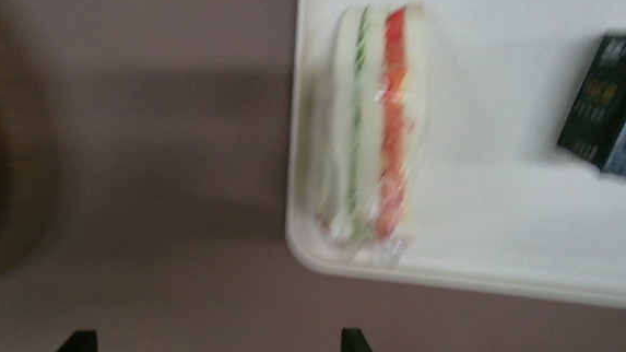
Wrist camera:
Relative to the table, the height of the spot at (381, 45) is 2.3 in.
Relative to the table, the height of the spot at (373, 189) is 3.2 in.
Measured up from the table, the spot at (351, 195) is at 3.1 in.
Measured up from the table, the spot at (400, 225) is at 3.3 in.
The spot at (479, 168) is 0.0 in above the table.
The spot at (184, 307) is 0.0 in above the table.
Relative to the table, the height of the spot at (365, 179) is 3.2 in.
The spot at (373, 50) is 2.4 in above the table.
